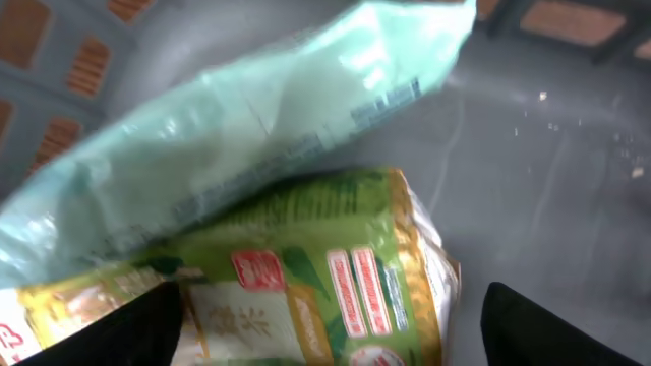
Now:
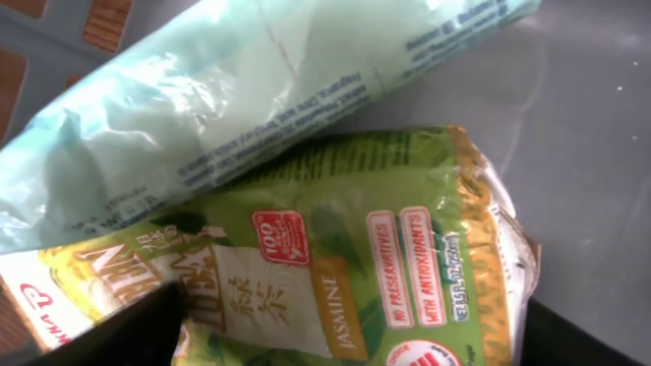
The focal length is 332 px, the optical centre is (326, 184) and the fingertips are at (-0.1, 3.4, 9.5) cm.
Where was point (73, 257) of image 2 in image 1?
[51, 297]
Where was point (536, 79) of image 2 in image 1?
[457, 126]
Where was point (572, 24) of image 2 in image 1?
[481, 85]
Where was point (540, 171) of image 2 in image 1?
[463, 196]
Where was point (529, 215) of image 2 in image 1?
[456, 230]
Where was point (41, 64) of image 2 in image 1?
[27, 109]
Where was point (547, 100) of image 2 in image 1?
[466, 142]
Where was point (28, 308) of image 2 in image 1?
[1, 346]
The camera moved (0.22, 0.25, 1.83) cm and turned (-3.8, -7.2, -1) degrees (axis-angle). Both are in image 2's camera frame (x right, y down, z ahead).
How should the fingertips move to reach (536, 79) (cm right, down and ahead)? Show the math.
Same point in image 1: (457, 126)
Lens distortion: small, but the shift is too small to rely on once the turn is undone
Estimated depth ≈ 10.2 cm
Right of the camera = (x − centre x) × depth / focal length = (536 − 326) × 10.2 / 332 = 6.5 cm
Down from the camera = (y − centre y) × depth / focal length = (79 − 184) × 10.2 / 332 = -3.2 cm
From the fingertips = (right, down, depth) − fingertips = (6.5, -3.2, 10.2) − (-0.1, 3.4, 9.5) = (6.6, -6.6, 0.7) cm
Between the fingers? no
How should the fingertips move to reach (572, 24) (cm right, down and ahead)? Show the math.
Same point in image 1: (481, 85)
Lens distortion: small
Corrected for the turn = (481, 85) rotated by (3.8, 7.2, 1) degrees = (542, 56)
Shift in y = 56 − 24 = 32 px
Pixels from centre = 56 − 184 = -128 px
Depth = (focal length × move down − pixels from centre × move ahead) / shift = (332 × 0.25 − (-128) × 1.83) / 32 = (83 − (-234.24)) / 32 = 317.24 / 32 = 9.9 cm
Right of the camera = (x − centre x) × depth / focal length = (572 − 326) × 9.9 / 332 = 7.3 cm
Down from the camera = (y − centre y) × depth / focal length = (24 − 184) × 9.9 / 332 = -4.8 cm
From the fingertips = (right, down, depth) − fingertips = (7.3, -4.8, 9.9) − (-0.1, 3.4, 9.5) = (7.4, -8.2, 0.4) cm
Between the fingers? no
